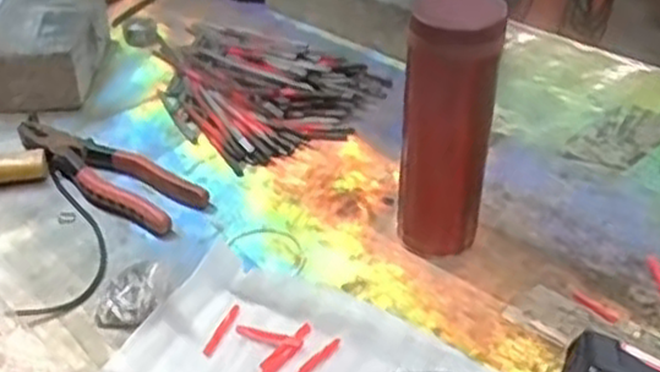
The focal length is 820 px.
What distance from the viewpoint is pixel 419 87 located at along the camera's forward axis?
0.540 m

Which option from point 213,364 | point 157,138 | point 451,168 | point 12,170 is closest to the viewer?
point 213,364

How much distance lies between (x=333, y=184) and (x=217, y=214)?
9.9 cm

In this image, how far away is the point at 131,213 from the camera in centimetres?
63.0

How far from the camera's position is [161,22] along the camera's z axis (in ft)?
3.084

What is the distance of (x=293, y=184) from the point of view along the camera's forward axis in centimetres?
67.4

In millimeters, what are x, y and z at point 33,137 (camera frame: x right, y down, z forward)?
(-258, -42, 707)

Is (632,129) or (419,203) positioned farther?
(632,129)

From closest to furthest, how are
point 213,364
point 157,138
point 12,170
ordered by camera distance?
point 213,364
point 12,170
point 157,138

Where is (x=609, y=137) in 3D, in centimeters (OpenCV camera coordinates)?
(24.3, -4.2, 72.7)

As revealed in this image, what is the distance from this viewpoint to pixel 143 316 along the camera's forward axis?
21.47 inches

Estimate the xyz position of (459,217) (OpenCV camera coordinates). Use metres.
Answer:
(0.094, 0.023, 0.599)

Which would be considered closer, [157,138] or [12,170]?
[12,170]

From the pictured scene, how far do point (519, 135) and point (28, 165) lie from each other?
1.379ft

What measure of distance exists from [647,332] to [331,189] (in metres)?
0.257

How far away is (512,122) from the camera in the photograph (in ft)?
2.471

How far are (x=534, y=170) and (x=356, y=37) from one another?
0.283 m

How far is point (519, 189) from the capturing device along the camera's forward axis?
0.669 metres

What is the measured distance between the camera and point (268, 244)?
0.613m

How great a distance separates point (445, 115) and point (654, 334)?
19.6 centimetres

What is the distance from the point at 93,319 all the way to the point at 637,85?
551mm

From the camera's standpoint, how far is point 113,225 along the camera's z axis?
0.635 metres

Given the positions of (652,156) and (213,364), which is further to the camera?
(652,156)
